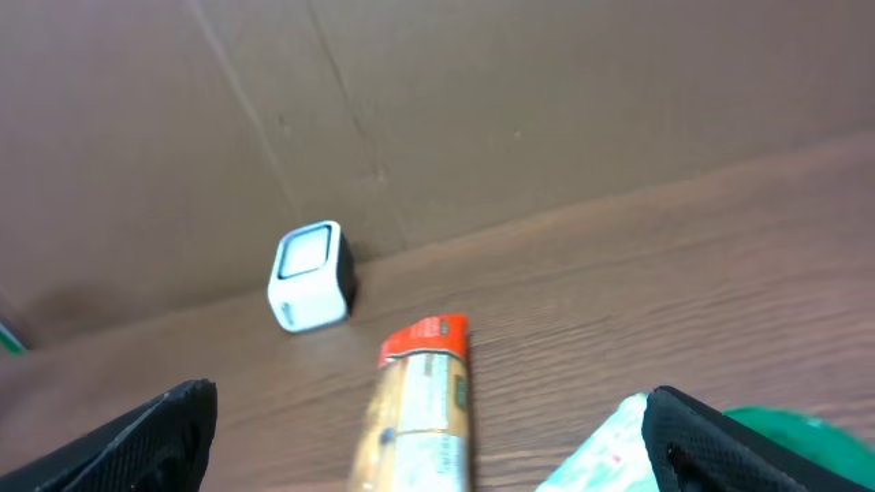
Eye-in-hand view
Operator: Quick check: fingertips to the small white boxy scanner located at column 311, row 286, along the approach axis, how far? In cm, please. A rough figure will do. Use a full sentence.
Robot: The small white boxy scanner located at column 311, row 286 lies ahead of the gripper tips, along the gripper axis, by 38cm.
Operator: is the gripper right of the small white boxy scanner located at column 311, row 286
Yes or no?
Robot: yes
